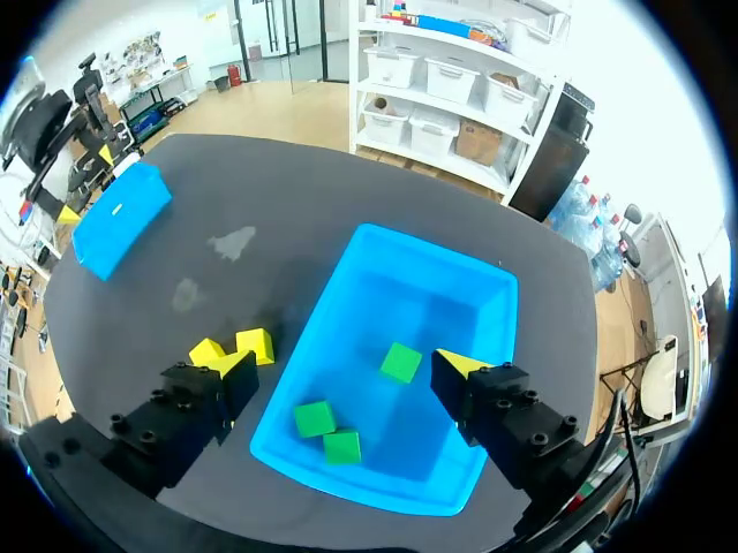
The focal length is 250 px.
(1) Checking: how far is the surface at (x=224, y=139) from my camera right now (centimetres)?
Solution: approx. 47.1 cm
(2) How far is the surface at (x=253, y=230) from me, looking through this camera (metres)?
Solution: approx. 0.324 m
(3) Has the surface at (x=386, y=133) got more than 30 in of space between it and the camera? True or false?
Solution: true
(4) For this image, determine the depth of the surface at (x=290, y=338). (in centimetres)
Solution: approx. 24.7 cm
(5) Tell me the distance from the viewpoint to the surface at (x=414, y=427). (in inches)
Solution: approx. 7.6 in
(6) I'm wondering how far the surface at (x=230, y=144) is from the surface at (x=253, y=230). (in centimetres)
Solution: approx. 30.6 cm
